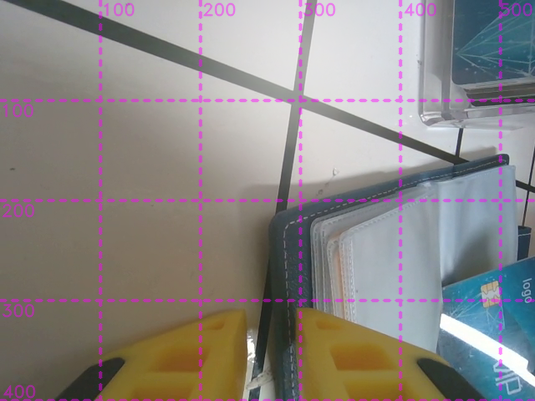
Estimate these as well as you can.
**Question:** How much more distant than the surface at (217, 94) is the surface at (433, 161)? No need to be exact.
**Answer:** 61 mm

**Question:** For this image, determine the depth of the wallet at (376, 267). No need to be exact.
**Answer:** 105 mm

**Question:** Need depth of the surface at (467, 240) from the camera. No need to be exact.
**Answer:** 147 mm

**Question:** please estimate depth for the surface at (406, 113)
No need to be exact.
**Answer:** 128 mm

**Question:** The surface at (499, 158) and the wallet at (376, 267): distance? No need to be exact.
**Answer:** 109 mm

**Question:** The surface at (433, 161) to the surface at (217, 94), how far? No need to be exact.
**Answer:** 105 mm

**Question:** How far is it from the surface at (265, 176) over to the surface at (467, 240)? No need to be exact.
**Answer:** 107 mm

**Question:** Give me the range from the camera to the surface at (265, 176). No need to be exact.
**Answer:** 93 mm

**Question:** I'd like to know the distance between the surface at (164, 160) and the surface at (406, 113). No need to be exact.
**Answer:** 97 mm

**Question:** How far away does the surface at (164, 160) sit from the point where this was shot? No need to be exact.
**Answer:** 77 mm

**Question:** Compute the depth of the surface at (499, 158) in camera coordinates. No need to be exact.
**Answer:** 163 mm

